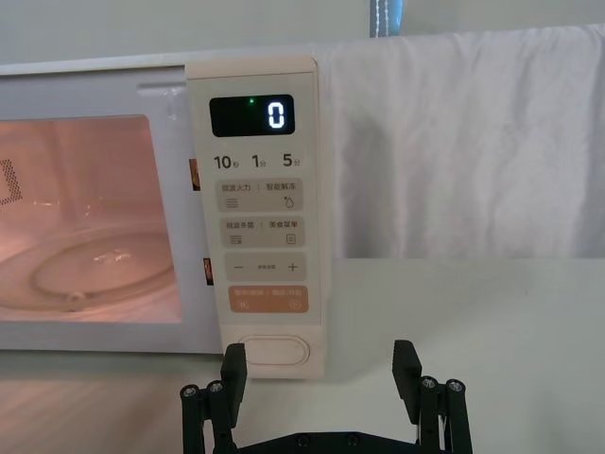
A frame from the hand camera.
To grasp the black display, what opening width is needed?
Answer:
2.4cm.
Compute the norm of the vector from the black display seen at (252, 116) to the control panel seen at (258, 202).
Answer:
5.6cm.
Along whichever side is longest, how long is the black display?
Answer:
5.2cm.
Report the depth value at the control panel.
Answer:
25.0cm.
Let me know the depth of the black display.
Answer:
23.1cm.
